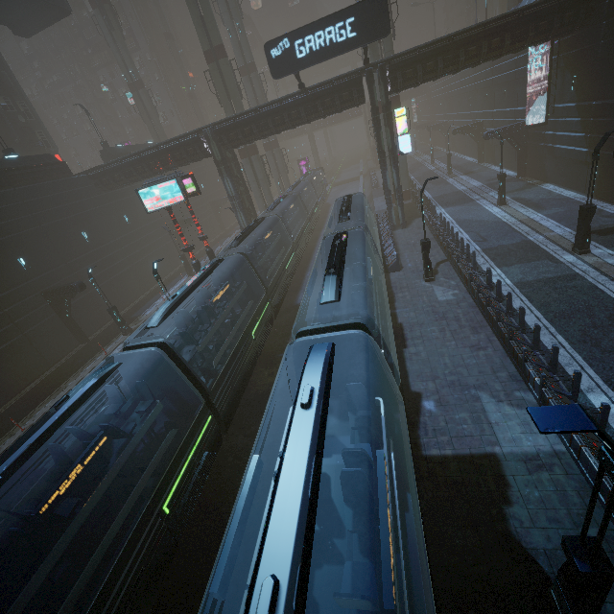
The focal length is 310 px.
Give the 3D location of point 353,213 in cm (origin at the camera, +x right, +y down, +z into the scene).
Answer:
(336, -676, 2217)

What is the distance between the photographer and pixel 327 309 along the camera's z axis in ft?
34.9

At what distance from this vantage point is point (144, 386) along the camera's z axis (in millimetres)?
9445

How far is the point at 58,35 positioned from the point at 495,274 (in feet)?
268

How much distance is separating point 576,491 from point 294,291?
1993 centimetres

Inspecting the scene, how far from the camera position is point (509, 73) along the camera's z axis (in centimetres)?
2972

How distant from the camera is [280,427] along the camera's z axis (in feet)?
43.4

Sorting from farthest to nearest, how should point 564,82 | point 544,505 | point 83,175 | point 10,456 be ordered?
point 83,175, point 564,82, point 544,505, point 10,456

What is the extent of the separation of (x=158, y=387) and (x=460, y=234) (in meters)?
21.8

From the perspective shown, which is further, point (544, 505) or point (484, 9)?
point (484, 9)

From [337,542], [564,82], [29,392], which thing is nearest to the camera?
[337,542]

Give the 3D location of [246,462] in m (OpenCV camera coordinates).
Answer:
(-2.42, 6.18, 12.17)

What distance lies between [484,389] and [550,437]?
89.5 inches

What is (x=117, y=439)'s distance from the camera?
9164mm

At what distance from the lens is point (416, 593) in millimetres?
5098

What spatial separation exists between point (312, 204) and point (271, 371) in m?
27.3

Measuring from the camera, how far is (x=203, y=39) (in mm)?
30094

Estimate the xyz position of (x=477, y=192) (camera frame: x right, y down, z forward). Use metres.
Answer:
(16.67, -11.22, 30.05)

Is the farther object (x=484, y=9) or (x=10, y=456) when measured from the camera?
(x=484, y=9)

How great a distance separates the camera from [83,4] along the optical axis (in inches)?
2085

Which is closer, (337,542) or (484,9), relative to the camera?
(337,542)

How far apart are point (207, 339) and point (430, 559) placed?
9.73 m

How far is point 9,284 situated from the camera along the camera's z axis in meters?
21.2
